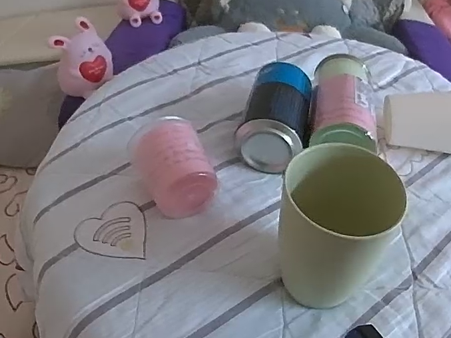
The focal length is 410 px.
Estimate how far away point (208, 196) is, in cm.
34.8
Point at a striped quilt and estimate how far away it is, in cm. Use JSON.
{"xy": [179, 305], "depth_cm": 29.8}
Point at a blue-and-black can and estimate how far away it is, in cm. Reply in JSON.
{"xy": [274, 116], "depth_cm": 34.6}
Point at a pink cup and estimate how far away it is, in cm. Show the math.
Pixel: (174, 166)
Edges: (150, 122), (197, 213)
Apparent size = sqrt((197 - 150)**2 + (213 - 122)**2) = 102 px
Real size ~ 8.9 cm
Distance from the camera = focal length * real size / apparent size = 410 * 8.9 / 102 = 35.8 cm
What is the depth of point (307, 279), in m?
0.26
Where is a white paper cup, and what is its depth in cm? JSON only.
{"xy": [426, 118], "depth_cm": 34.2}
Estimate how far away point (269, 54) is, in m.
0.53
